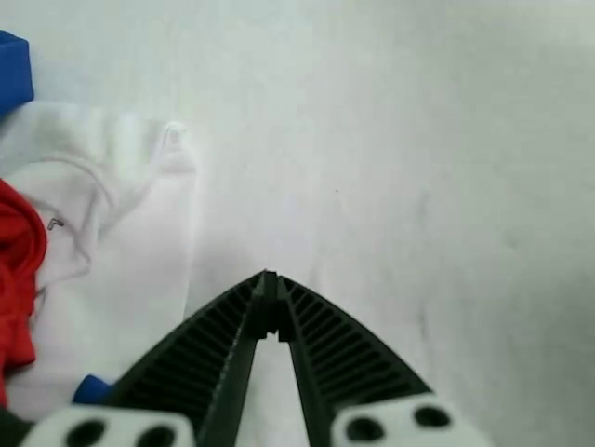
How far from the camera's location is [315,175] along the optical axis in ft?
0.544

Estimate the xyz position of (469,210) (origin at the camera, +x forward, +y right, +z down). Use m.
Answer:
(0.159, 0.065, -0.005)

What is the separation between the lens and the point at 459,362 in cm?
14.4

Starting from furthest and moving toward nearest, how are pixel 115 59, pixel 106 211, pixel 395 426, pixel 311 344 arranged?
pixel 115 59, pixel 106 211, pixel 311 344, pixel 395 426

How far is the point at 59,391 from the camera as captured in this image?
0.404 feet

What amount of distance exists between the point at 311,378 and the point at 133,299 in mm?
86

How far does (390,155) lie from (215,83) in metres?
0.080

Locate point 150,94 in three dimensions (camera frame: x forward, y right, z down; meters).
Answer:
(0.181, -0.063, -0.055)

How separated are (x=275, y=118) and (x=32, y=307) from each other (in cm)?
11.0

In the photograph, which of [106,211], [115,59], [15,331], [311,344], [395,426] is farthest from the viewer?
[115,59]

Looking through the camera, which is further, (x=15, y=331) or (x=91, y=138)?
(x=91, y=138)

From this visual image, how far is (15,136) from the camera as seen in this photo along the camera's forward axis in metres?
0.153

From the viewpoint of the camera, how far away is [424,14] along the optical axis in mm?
186

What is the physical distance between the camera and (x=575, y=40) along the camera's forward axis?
17.7 cm

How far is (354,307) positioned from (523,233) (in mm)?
68

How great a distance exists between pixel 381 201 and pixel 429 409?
0.319 feet

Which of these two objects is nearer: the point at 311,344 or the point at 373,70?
the point at 311,344

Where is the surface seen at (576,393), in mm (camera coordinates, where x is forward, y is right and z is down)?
(139, 93, 56)

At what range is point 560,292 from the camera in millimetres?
149

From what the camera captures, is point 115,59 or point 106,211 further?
point 115,59

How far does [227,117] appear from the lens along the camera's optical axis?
0.175m

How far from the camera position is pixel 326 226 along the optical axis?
160 millimetres

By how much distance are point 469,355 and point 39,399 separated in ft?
0.443
